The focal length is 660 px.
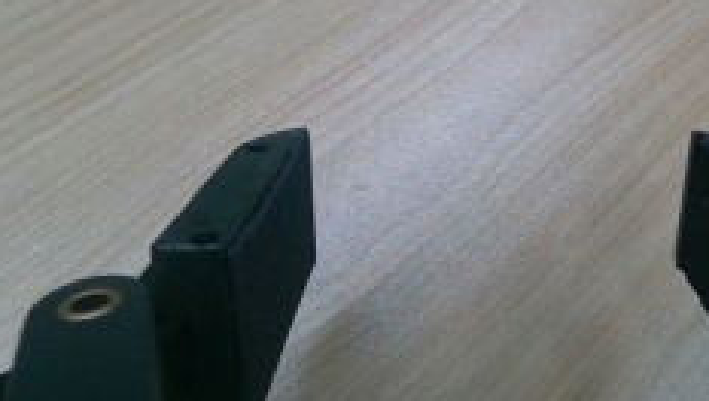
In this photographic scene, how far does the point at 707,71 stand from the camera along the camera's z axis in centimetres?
14.3

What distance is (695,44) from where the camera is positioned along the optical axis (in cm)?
14.7

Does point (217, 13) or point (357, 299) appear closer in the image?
point (357, 299)

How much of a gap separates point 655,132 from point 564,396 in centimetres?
6.1

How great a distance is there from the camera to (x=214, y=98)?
0.474 feet

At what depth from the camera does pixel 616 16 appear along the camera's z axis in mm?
152

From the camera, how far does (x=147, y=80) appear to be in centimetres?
14.8

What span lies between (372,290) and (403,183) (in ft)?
0.075

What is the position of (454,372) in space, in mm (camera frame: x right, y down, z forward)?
(17, 29, 114)

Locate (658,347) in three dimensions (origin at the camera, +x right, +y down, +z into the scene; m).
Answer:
(0.054, 0.026, 0.114)

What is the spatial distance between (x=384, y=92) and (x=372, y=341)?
0.180 feet

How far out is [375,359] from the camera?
0.380 feet

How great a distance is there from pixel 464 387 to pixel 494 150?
1.91 inches

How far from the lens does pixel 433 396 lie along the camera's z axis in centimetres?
11.3

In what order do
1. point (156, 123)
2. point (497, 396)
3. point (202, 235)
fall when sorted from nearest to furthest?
point (202, 235) → point (497, 396) → point (156, 123)

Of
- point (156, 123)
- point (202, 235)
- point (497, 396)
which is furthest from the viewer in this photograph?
point (156, 123)

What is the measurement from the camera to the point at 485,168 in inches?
5.24

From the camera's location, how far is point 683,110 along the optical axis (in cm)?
13.8

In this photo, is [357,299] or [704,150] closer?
[704,150]

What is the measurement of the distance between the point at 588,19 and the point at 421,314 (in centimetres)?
8.5

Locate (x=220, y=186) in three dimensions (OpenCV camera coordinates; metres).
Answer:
(-0.016, -0.002, 0.083)

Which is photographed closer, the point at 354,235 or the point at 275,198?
the point at 275,198

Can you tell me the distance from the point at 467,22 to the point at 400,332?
0.076m
